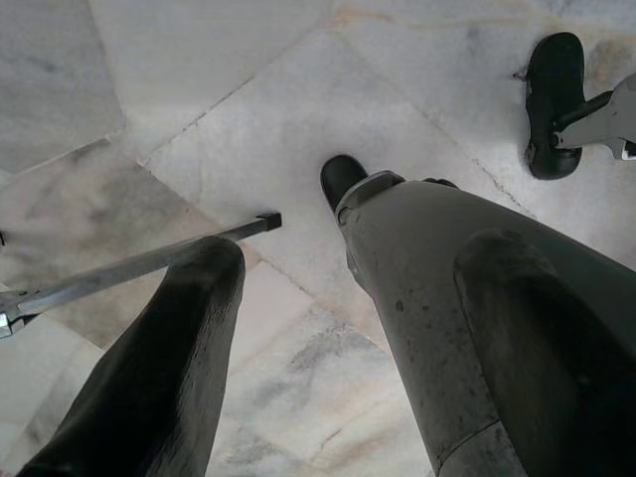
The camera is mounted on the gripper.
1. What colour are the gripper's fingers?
Black
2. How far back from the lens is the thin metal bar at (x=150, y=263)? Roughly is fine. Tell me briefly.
Looks like 0.41 metres.
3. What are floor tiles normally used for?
Covering a floor
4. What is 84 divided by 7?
12
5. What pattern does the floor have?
The floor has a marbled pattern with streaks and blotches.
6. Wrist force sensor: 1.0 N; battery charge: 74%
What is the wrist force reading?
1.0 N
